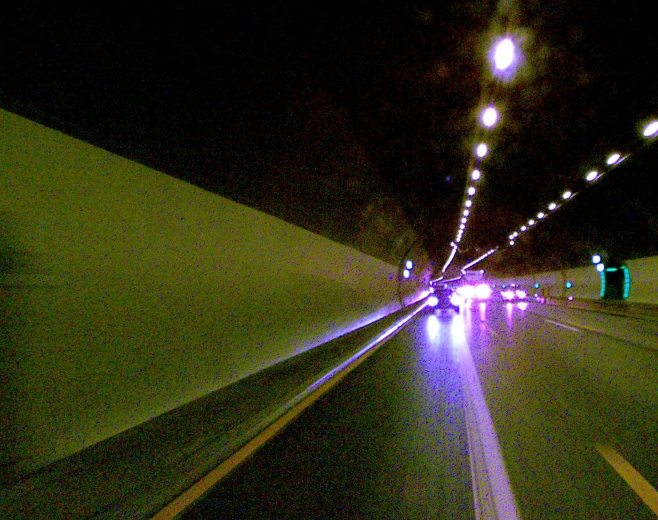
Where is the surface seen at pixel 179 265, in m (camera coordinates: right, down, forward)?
(-1.94, 0.10, 8.22)

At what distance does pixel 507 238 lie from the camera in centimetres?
6812

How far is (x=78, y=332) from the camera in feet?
20.2

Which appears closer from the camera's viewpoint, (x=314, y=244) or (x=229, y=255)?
(x=229, y=255)

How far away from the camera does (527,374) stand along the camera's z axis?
8902 mm

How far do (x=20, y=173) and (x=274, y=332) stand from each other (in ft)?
22.2

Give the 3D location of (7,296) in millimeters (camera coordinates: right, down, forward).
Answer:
(-2624, 331, 5372)

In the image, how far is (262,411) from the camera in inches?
302

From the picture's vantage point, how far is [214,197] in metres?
9.00

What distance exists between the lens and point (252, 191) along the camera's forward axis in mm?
10242

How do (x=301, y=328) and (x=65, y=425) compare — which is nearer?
(x=65, y=425)

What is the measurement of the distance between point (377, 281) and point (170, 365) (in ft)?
67.4

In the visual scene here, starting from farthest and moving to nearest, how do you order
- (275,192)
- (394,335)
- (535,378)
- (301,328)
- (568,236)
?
(568,236), (394,335), (301,328), (275,192), (535,378)

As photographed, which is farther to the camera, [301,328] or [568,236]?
[568,236]

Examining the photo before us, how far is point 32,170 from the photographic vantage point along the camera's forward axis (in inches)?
220

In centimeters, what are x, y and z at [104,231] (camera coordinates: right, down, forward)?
(-231, -29, 663)

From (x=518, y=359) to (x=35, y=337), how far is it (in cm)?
829

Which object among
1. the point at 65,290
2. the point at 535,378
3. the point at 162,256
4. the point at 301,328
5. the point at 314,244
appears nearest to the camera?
the point at 65,290

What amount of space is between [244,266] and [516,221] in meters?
48.6

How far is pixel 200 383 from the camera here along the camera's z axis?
820 cm

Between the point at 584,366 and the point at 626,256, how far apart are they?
3186 cm

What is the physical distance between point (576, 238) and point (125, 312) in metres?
45.6

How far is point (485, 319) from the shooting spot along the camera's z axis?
75.2 feet
